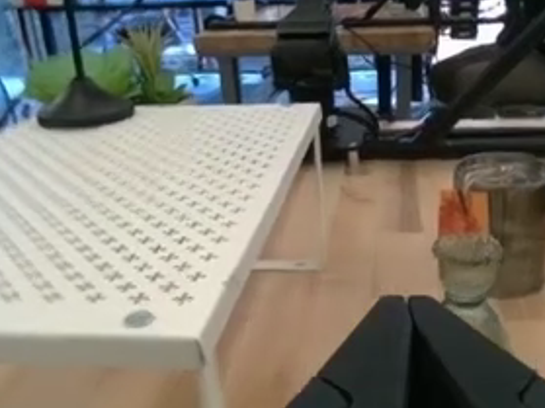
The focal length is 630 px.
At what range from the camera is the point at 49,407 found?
17.19 inches

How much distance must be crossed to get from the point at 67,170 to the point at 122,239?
13.2 centimetres

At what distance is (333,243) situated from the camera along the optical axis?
25.54 inches

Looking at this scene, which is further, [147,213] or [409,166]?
[409,166]

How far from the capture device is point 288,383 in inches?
16.92

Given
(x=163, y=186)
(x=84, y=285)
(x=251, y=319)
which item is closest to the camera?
(x=84, y=285)

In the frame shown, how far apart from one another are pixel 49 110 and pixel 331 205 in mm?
338

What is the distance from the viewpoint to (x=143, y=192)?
14.27 inches

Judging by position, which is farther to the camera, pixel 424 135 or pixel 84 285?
pixel 424 135

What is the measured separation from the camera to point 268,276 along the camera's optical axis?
58.7 cm

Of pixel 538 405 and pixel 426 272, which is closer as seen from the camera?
pixel 538 405

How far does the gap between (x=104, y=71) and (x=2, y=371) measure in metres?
0.297

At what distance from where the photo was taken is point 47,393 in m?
0.454

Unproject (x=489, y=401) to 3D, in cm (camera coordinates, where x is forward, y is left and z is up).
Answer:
(6.5, -2.3, -2.1)

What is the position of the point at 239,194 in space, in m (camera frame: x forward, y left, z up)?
(0.348, 0.017, 0.005)

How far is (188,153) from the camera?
0.430m

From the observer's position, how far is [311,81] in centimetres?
74.8

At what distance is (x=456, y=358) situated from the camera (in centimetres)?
7.7

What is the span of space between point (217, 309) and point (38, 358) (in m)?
0.061

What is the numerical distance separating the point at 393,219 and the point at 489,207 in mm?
234

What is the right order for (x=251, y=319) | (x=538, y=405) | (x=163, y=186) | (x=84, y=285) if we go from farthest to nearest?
1. (x=251, y=319)
2. (x=163, y=186)
3. (x=84, y=285)
4. (x=538, y=405)

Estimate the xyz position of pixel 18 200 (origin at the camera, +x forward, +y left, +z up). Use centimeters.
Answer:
(36.4, 13.7, 0.2)

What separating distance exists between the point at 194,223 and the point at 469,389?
0.819 ft
